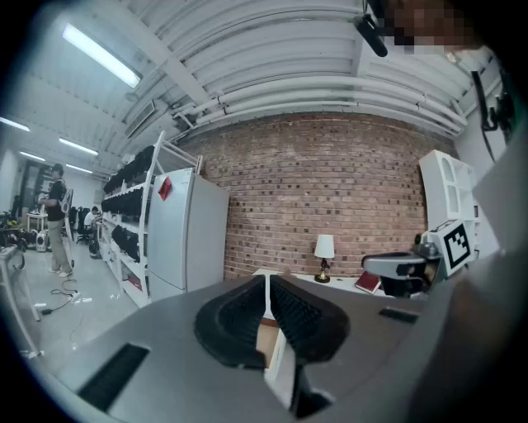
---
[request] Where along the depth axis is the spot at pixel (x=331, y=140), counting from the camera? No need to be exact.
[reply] ~44 inches
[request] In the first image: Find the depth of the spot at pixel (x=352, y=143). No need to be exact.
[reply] ~41 inches
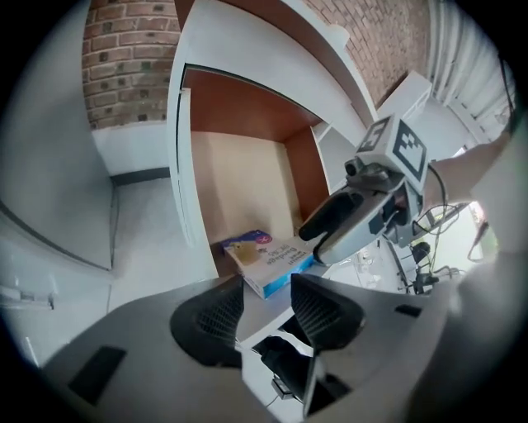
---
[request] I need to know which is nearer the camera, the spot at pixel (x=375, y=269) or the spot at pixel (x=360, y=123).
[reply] The spot at pixel (x=360, y=123)
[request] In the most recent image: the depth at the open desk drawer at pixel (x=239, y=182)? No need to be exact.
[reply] ~10 inches
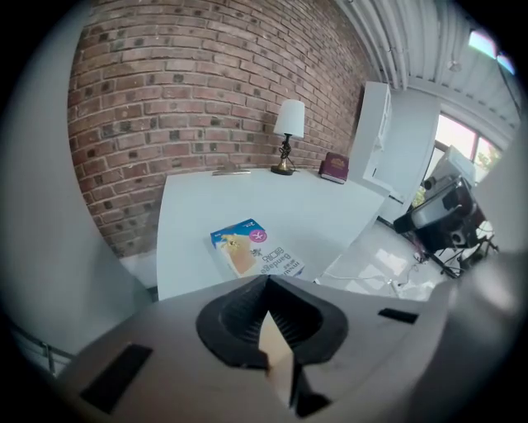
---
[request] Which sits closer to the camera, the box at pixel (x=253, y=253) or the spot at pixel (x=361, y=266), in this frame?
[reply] The box at pixel (x=253, y=253)
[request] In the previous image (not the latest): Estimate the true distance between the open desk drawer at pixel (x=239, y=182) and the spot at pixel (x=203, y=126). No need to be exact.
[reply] ~5 inches
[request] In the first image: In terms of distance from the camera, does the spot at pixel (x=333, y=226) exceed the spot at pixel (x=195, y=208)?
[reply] Yes
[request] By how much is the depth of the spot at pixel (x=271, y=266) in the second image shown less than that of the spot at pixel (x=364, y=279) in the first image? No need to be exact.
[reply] 21 inches
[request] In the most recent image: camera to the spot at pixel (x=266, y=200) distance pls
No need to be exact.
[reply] ~15 inches
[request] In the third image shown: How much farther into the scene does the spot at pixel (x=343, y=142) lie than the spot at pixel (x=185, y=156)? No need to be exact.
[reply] ~28 inches
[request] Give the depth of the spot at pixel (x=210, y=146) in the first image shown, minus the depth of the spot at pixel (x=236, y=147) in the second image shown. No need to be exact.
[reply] 52 inches
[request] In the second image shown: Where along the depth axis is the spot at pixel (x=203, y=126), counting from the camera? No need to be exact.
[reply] ~8 inches
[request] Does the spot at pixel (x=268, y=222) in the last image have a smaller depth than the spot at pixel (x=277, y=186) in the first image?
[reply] Yes
